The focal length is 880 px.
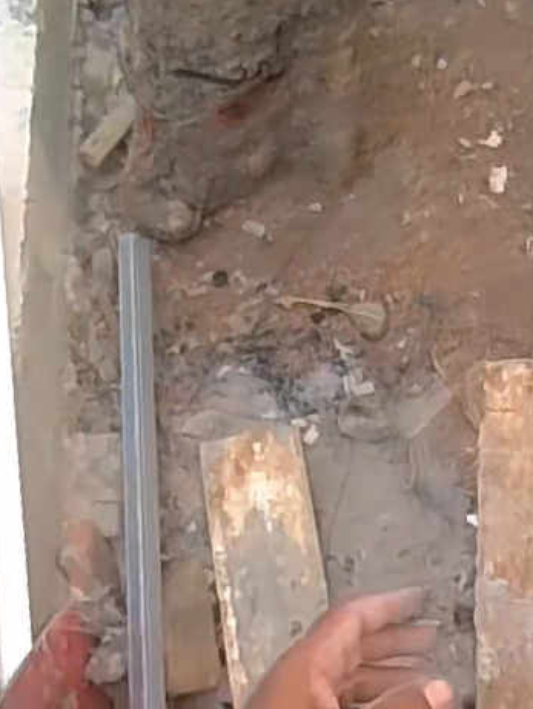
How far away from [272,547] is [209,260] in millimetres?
527

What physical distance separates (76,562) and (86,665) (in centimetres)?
15.0

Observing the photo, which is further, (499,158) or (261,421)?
(499,158)

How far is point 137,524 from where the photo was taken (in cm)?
127.7

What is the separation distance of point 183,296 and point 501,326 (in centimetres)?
54.6

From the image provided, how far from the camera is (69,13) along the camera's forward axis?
1673mm

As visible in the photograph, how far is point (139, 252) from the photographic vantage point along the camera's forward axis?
1414 mm

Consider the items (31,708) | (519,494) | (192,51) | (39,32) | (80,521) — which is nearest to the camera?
(519,494)

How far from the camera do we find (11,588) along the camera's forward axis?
1.123m

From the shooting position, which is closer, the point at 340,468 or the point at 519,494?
the point at 519,494

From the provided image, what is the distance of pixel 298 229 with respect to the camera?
61.81 inches

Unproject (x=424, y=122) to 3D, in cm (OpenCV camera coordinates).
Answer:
(29.1, -42.3, 161.7)

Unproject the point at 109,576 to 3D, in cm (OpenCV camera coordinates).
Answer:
(-23.2, 33.3, 132.1)

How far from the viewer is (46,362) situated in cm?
139.6

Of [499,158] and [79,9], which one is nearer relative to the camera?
[499,158]

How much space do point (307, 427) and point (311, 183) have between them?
454 millimetres

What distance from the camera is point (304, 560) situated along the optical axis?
132.3 cm

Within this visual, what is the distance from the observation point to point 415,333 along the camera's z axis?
146.0 centimetres

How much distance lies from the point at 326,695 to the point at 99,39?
158.6 centimetres

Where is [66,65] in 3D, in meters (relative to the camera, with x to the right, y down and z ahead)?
(-0.353, -0.514, 1.625)

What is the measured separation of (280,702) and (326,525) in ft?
3.075

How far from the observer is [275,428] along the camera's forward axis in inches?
55.21

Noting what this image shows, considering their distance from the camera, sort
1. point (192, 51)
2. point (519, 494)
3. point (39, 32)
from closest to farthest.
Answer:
point (519, 494) → point (192, 51) → point (39, 32)
